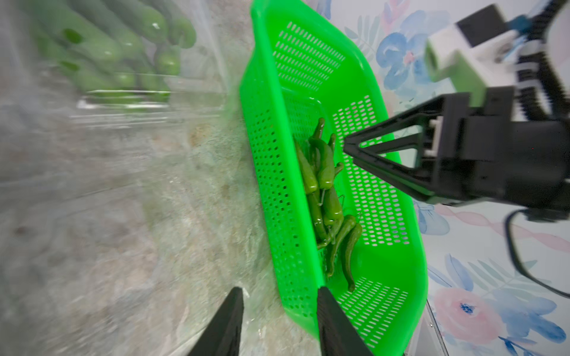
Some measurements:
### Quick one: pixel (212, 25) or pixel (342, 120), which is farther out from the camera? Use a full sentence.
Out of pixel (342, 120) and pixel (212, 25), the one further from the camera is pixel (342, 120).

### So which is further, pixel (100, 22) or pixel (332, 85)? Use a full sentence.
For pixel (100, 22) versus pixel (332, 85), the deeper object is pixel (332, 85).

### Order pixel (71, 276) and pixel (264, 155) by distance to the camera: which is closest? Use a full sentence.
Comparing how far pixel (71, 276) and pixel (264, 155) are from the camera, the nearer is pixel (71, 276).

### What distance is pixel (314, 267) from the camera at? Use a full sentence.
From the viewpoint of this photo, pixel (314, 267) is 0.150 m away.

### Pixel (342, 120) to pixel (100, 22), how far? Use a full sentence.
Between pixel (342, 120) and pixel (100, 22), the distance is 0.343 m.

### In the actual world, pixel (71, 276) is how far from pixel (264, 155)? Use a full sentence.
From pixel (71, 276) to pixel (264, 155) it is 0.172 m.

### What's the length of the vector from pixel (314, 267) to pixel (212, 25)? Use a full sentence.
The straight-line distance between pixel (314, 267) and pixel (212, 25) is 0.299 m.

